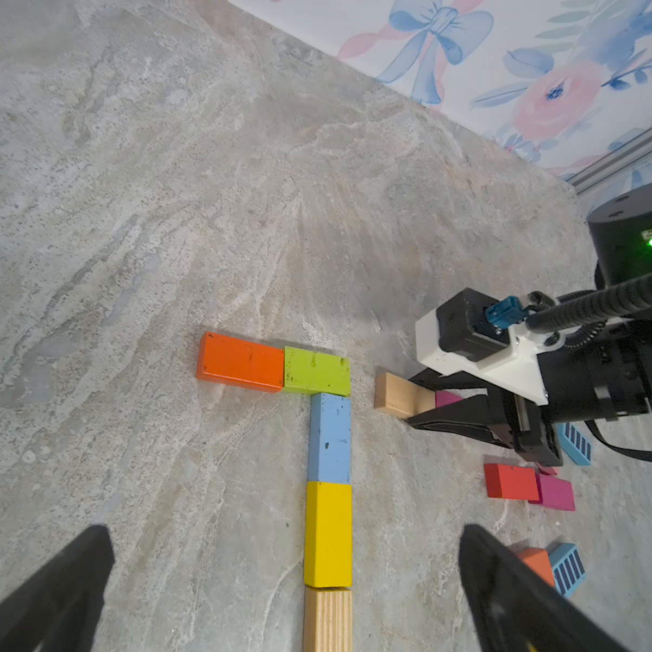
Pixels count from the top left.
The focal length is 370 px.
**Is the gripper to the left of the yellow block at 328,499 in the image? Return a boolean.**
true

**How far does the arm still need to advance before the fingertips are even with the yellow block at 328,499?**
around 11.6 cm

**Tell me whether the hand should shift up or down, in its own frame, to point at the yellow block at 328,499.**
down

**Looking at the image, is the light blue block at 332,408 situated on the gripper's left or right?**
right

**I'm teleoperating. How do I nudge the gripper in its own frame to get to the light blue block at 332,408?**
3.5 cm right, 8.6 cm down, 16.1 cm forward

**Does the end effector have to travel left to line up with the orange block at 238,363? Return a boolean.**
true

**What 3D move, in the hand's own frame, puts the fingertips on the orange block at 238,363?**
3.3 cm left, 4.4 cm down, 15.4 cm forward

